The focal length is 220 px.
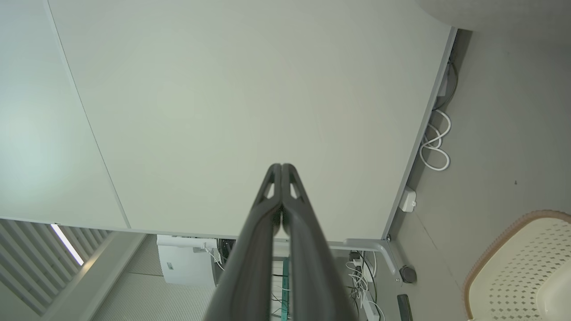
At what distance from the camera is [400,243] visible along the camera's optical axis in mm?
939

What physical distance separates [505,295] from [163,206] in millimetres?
1071

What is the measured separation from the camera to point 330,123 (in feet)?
2.342

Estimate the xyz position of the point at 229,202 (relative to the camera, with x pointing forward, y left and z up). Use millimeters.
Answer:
(886, 220, -179)

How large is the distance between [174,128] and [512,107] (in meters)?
0.934

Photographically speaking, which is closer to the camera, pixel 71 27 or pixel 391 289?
pixel 71 27

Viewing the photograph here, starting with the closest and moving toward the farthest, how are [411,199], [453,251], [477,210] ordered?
[477,210] < [453,251] < [411,199]

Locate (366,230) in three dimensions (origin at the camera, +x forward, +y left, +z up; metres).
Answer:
(0.949, -0.365, -0.317)

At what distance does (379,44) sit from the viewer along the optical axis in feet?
1.969

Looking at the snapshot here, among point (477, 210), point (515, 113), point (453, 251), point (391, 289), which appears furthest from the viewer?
point (391, 289)

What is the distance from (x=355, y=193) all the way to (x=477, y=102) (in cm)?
47.3

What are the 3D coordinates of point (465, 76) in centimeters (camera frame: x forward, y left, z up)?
(60.1, -52.5, 23.7)

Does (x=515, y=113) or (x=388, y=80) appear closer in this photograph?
(x=515, y=113)

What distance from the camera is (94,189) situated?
876mm

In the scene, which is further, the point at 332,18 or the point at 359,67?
the point at 359,67

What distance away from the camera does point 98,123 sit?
73.1 cm

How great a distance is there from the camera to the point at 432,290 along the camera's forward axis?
2.368 ft

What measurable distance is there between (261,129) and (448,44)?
0.604m

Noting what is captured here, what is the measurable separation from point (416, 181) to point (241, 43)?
79.5 cm

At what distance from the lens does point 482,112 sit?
548 mm

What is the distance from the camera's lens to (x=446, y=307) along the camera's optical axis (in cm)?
65.0

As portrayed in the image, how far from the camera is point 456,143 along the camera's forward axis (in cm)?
63.8

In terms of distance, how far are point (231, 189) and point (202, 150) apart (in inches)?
7.43
